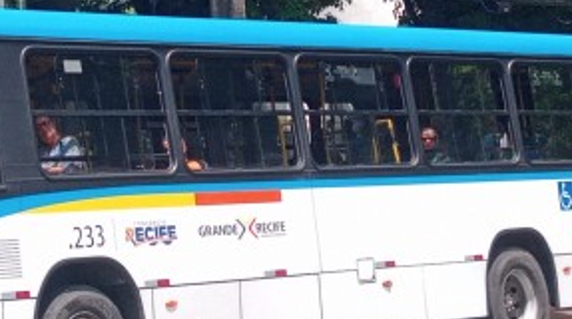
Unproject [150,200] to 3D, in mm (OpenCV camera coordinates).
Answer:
(-1217, 368, 16611)

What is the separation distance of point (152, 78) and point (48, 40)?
1243 millimetres

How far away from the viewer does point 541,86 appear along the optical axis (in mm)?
21377

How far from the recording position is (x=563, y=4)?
3106cm

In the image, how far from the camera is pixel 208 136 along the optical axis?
1740 cm

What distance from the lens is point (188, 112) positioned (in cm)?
1718

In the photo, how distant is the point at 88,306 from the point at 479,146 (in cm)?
610

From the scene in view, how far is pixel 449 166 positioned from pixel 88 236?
17.5 feet

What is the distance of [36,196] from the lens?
614 inches

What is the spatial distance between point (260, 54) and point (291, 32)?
626 millimetres

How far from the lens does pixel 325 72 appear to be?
18800 millimetres

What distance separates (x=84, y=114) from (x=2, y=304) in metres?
2.00

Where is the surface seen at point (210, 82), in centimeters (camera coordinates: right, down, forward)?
(-71, -72, 1748)

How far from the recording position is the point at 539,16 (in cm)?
3382

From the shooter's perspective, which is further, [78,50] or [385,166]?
[385,166]

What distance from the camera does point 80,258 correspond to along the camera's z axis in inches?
627

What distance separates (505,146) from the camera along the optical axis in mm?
20799

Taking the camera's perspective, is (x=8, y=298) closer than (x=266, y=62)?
Yes

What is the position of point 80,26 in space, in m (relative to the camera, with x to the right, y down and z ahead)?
(-1.83, -1.18, 16.41)

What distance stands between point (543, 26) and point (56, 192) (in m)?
19.7
